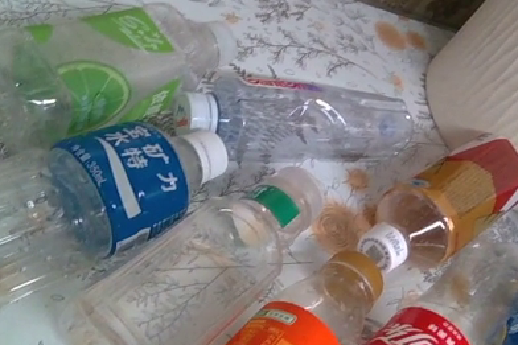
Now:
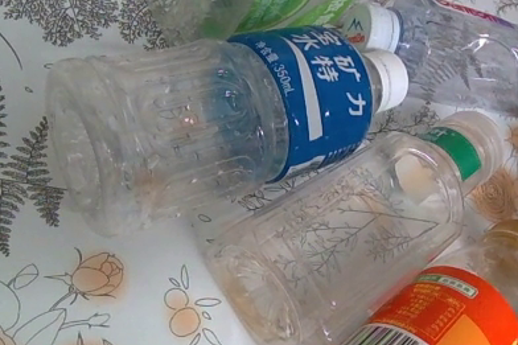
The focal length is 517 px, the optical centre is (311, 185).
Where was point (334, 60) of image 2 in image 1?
[143, 149]
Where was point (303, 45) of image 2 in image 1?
[114, 142]
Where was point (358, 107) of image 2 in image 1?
[170, 184]
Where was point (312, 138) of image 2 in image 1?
[131, 215]
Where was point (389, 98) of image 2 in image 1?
[210, 169]
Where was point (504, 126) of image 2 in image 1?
[341, 171]
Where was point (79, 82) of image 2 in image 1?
out of view
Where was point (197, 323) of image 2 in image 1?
out of view
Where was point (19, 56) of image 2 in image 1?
out of view
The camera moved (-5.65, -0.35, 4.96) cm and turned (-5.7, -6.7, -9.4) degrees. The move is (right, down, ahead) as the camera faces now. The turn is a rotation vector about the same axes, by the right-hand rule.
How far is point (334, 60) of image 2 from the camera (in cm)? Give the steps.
In image 1: (143, 149)
Lens distortion: small
Without the rotation = (143, 149) rotated by (5.7, 6.7, 9.4) degrees = (218, 77)
Parallax in x = 218 - 334 = -116 px
Pixels from centre = 218 - 311 = -93 px
Depth = (focal length * move right - pixels from centre * move ahead) / parallax = (517 * (-5.65) - (-93) * 4.96) / (-116) = (-2921.05 - (-461.28)) / (-116) = -2459.77 / (-116) = 21.2 cm
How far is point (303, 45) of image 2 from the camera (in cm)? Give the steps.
In image 1: (114, 142)
Lens distortion: small
Without the rotation = (114, 142) rotated by (5.7, 6.7, 9.4) degrees = (191, 66)
Parallax in x = 191 - 303 = -112 px
Pixels from centre = 191 - 311 = -120 px
Depth = (focal length * move right - pixels from centre * move ahead) / parallax = (517 * (-5.65) - (-120) * 4.96) / (-112) = (-2921.05 - (-595.2)) / (-112) = -2325.85 / (-112) = 20.8 cm
